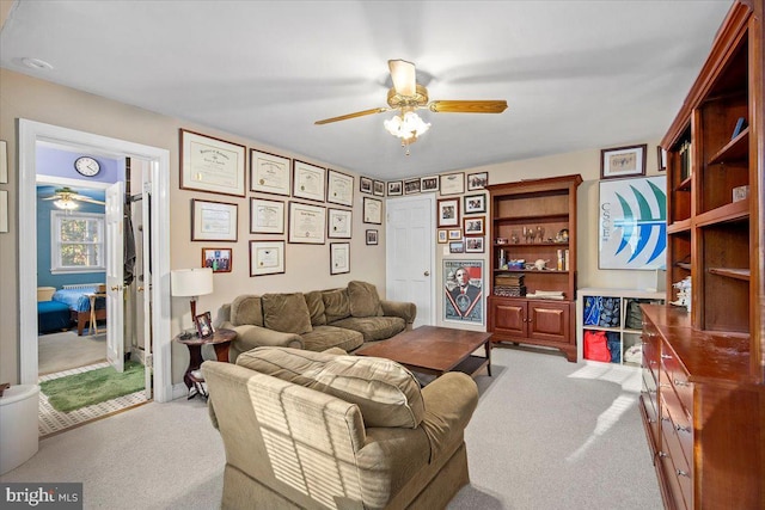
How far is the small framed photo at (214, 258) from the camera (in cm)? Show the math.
Endpoints: (201, 260), (232, 260)
Actual size: about 30.2 cm
Size in pixels = 232 - 201 = 31 px
Focal length: about 350 px
Distance = focal length * actual size / size in pixels = 350 * 30.2 / 31 = 341.0 cm
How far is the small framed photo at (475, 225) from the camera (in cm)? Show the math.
Endpoints: (462, 225), (485, 225)
Actual size: about 33.4 cm
Size in pixels = 485 - 462 = 23 px
Distance = focal length * actual size / size in pixels = 350 * 33.4 / 23 = 508.3 cm
